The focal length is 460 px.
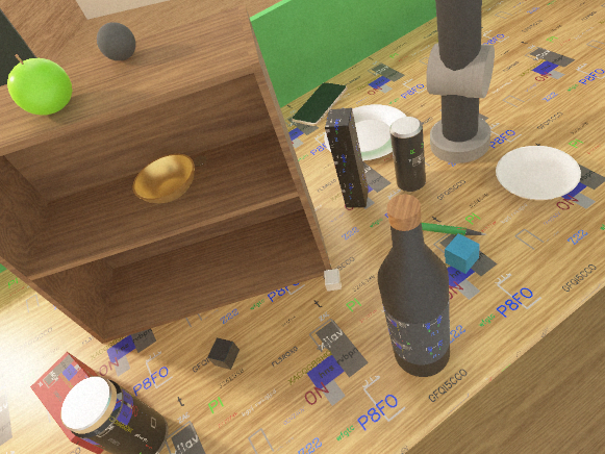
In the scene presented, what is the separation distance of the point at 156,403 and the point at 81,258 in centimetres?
24.1

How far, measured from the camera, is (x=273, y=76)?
1102 mm

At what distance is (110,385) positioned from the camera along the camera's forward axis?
0.55 metres

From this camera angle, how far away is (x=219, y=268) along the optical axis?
81.1cm

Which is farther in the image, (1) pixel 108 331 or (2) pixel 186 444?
(1) pixel 108 331

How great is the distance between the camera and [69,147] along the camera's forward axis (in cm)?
67.2

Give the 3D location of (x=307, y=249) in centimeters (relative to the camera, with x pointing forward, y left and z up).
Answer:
(78.9, -0.9, -3.8)

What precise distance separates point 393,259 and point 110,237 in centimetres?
40.1

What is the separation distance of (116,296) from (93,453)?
0.26 metres

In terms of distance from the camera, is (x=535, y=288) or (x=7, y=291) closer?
(x=535, y=288)

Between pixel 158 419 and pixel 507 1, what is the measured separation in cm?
122.4

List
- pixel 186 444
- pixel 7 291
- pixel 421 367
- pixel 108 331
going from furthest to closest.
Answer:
pixel 7 291
pixel 108 331
pixel 186 444
pixel 421 367

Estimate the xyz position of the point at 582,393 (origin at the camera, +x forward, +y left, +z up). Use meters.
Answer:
(1.241, -0.761, -0.451)

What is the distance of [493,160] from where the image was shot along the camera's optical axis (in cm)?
82.5

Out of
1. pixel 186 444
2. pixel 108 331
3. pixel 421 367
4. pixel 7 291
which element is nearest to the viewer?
pixel 421 367

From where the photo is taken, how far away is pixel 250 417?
25.07 inches

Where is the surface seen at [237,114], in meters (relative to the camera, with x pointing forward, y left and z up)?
(0.682, 0.096, 0.169)

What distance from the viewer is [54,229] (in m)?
0.69

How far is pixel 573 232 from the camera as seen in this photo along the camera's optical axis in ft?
2.27

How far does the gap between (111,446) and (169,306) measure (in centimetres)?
25.5

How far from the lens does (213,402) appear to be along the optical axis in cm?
66.4

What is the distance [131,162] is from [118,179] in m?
0.04

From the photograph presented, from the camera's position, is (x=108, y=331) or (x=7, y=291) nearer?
(x=108, y=331)
